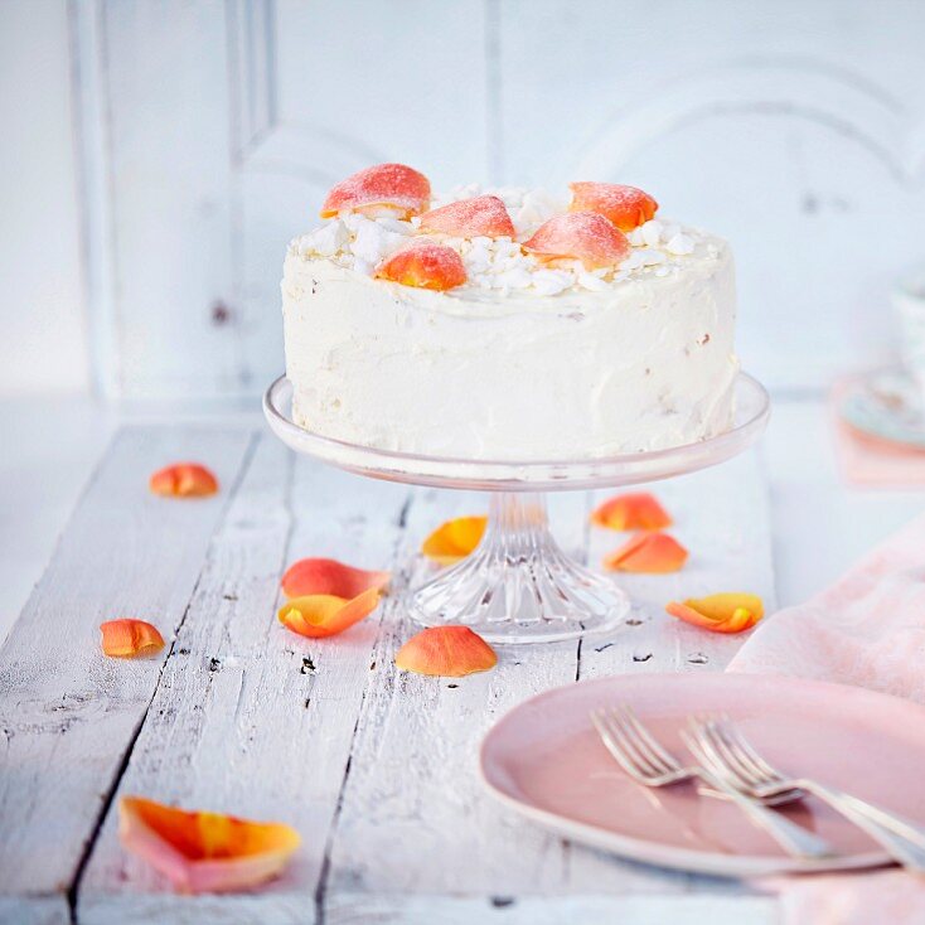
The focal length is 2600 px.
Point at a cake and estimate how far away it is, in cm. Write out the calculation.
Position in the image: (507, 321)
Endpoints: (286, 305), (731, 339)
Apparent size = sqrt((731 - 286)**2 + (339 - 305)**2) = 446 px
True size ~ 19.8 cm
Depth = focal length * true size / apparent size = 2600 * 19.8 / 446 = 115.4 cm
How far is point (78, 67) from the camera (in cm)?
165.5
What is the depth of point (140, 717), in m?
1.142
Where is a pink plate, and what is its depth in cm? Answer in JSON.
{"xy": [780, 729], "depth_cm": 109.8}
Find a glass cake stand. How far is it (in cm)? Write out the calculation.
Position in the image: (517, 523)
Endpoints: (276, 436), (763, 431)
Apparent size = sqrt((763 - 276)**2 + (436 - 431)**2) = 487 px
True size ~ 23.8 cm
Depth = focal length * true size / apparent size = 2600 * 23.8 / 487 = 127.1 cm
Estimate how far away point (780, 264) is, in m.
1.706
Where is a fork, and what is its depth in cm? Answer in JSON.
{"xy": [855, 809], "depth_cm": 100.0}
